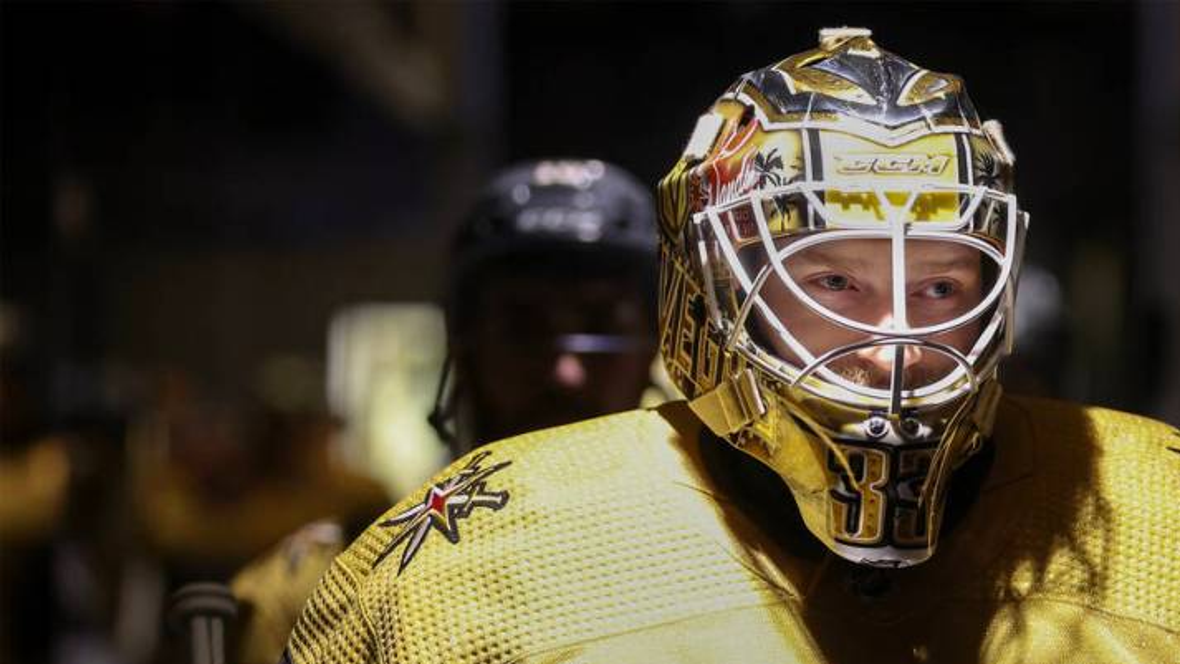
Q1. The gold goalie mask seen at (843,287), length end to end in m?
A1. Approx. 0.32 metres.

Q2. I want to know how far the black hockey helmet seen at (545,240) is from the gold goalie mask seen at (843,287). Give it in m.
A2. Approx. 0.73 metres.

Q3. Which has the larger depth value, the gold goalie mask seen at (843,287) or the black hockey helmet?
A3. The black hockey helmet.

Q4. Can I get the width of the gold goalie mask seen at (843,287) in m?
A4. Approx. 0.22 metres.

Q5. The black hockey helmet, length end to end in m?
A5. Approx. 0.26 metres.

